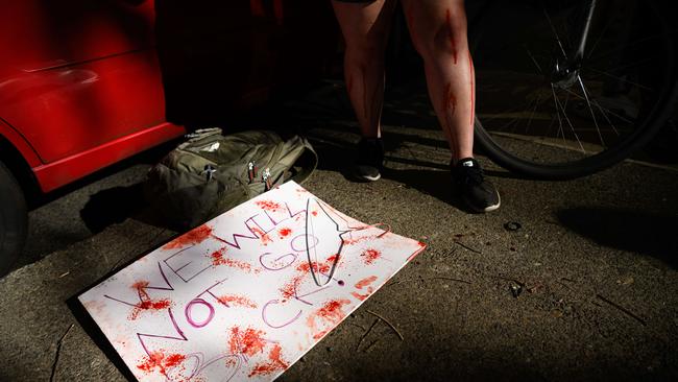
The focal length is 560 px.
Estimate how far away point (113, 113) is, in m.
1.484
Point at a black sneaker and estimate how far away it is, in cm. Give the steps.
Position in the image: (475, 186)
Endpoints: (458, 162), (492, 210)
Span in the image = sqrt((492 - 458)**2 + (210 - 162)**2) = 59 px
Physical span ~ 16.3 cm
Depth = focal length * physical span / span in the image = 560 * 16.3 / 59 = 154.7 cm
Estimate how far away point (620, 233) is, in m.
1.447
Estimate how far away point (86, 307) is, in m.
1.260
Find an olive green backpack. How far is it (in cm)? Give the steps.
Position in the image: (223, 172)
Endpoints: (146, 195), (311, 147)
Span in the image = sqrt((311 - 146)**2 + (195 - 147)**2) = 172 px
Physical span ~ 47.1 cm
Depth = focal length * physical span / span in the image = 560 * 47.1 / 172 = 153.3 cm
